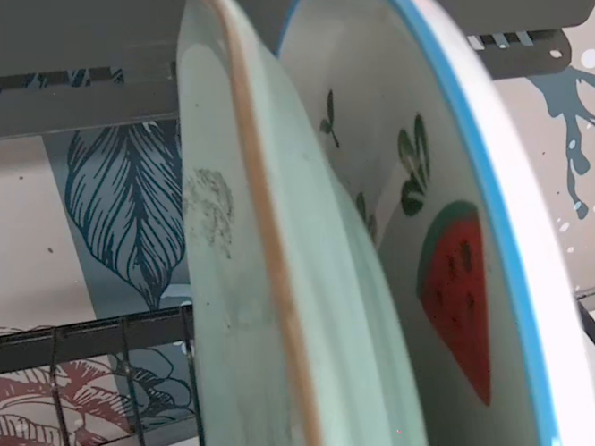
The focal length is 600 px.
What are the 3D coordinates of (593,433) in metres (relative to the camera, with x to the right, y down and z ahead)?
(0.035, 0.023, 0.065)

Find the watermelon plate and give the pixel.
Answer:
[478,285]

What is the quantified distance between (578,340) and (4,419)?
50.8 cm

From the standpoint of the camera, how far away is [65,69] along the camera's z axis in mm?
211

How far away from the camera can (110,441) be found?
0.529 meters

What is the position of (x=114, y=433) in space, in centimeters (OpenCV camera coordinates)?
(-14.9, 16.7, 52.8)

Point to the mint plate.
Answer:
(293, 340)

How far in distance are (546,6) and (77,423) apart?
451 millimetres

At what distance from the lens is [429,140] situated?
96 mm

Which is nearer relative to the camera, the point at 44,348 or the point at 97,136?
the point at 44,348

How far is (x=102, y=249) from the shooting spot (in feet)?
1.471

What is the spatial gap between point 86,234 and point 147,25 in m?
0.259

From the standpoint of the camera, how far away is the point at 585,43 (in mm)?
474

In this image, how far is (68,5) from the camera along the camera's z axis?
19.6 centimetres

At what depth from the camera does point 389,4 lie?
0.105 m

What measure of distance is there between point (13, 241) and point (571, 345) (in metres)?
0.416

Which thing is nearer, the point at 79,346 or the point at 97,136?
the point at 79,346

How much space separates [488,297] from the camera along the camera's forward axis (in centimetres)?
7.9
